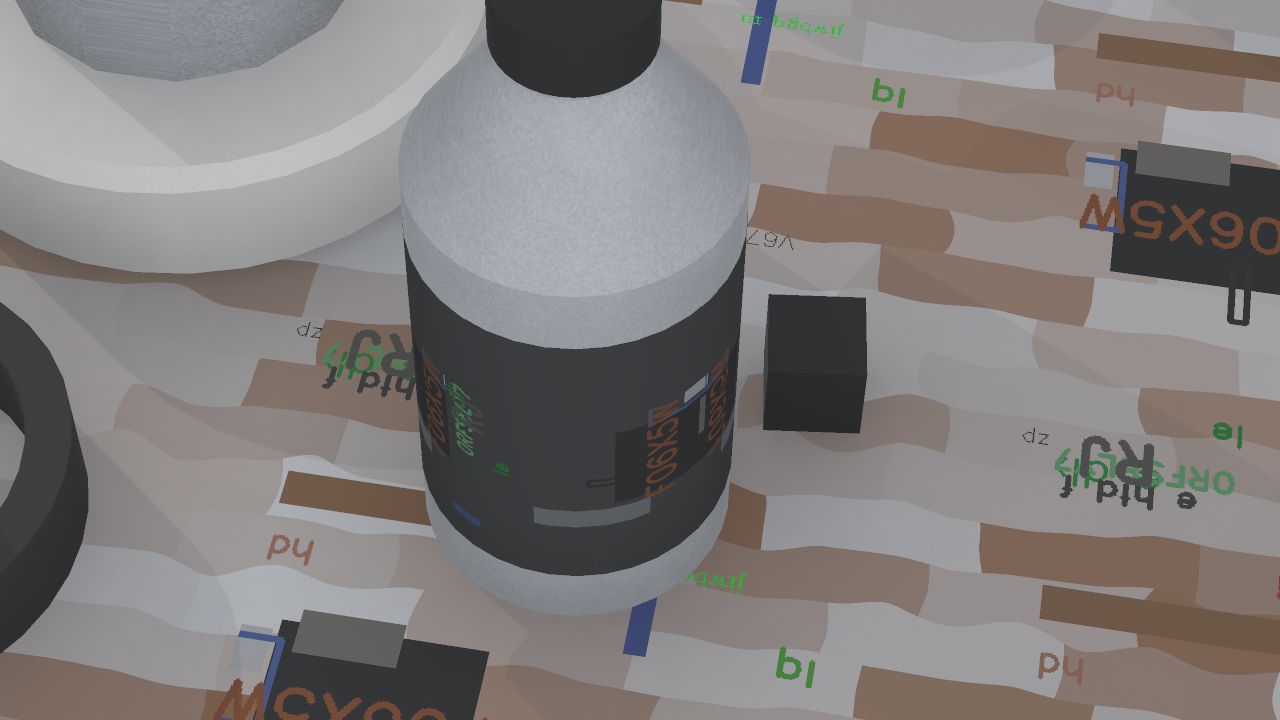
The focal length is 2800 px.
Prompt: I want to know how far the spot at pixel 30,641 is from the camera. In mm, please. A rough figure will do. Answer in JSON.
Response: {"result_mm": 566}

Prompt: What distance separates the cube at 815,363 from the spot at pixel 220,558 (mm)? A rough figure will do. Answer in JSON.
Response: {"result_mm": 130}

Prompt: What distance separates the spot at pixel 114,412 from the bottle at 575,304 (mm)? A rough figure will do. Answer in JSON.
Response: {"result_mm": 152}

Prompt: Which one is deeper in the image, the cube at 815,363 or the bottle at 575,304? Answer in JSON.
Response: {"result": "cube"}

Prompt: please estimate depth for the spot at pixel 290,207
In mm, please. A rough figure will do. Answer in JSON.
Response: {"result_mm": 610}

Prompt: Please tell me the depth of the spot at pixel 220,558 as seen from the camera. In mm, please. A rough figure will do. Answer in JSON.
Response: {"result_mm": 579}

